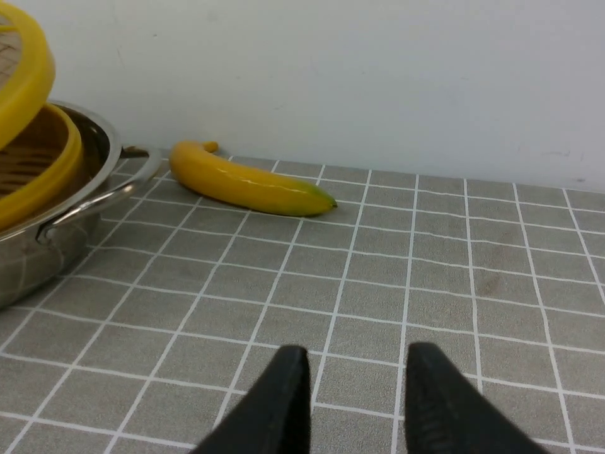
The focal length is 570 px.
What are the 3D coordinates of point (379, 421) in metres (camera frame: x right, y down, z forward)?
(0.041, 0.103, 0.300)

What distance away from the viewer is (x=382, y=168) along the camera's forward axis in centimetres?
56.8

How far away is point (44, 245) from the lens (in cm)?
36.3

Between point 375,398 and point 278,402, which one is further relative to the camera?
point 375,398

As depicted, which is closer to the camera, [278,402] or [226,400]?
[278,402]

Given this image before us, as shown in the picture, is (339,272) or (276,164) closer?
(339,272)

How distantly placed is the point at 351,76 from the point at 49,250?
0.294 metres

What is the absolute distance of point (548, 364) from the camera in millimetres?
331

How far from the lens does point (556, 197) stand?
511mm

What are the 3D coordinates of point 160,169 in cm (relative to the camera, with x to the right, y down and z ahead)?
(-13.7, -5.5, 56.4)

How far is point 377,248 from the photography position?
0.441 meters

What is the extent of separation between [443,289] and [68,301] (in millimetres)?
256

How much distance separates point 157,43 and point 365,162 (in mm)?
223

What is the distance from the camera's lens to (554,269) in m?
0.414

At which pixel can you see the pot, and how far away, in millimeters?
(20, 251), 351 millimeters

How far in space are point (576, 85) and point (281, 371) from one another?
47.8 cm

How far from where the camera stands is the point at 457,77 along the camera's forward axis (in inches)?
19.79

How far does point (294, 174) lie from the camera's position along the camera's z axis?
0.558 metres
